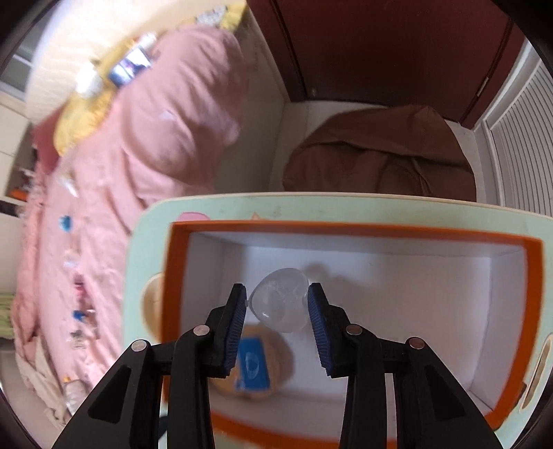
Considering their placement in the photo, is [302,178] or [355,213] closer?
[355,213]

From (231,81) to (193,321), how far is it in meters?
0.458

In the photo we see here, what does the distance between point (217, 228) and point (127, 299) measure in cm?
18.6

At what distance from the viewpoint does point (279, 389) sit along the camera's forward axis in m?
0.137

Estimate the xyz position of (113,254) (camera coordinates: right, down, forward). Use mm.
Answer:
(-278, 32, 286)

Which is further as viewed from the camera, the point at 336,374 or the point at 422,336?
the point at 422,336

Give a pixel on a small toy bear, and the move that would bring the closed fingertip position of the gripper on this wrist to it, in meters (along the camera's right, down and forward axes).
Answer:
[256,366], offset (-0.014, 0.046, -0.013)

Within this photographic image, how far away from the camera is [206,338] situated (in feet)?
0.240

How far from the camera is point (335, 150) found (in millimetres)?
468

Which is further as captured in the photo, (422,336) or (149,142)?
(149,142)

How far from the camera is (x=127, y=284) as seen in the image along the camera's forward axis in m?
0.205

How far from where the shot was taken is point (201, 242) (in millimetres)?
139

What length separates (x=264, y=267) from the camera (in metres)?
0.161

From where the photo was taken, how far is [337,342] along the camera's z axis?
0.235 feet

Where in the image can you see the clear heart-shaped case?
(281,299)

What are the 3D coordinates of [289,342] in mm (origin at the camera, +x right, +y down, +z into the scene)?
(9, 78, 141)

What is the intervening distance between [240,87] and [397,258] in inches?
18.96

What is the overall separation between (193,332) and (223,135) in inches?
15.36

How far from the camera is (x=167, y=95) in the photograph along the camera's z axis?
28.9 centimetres
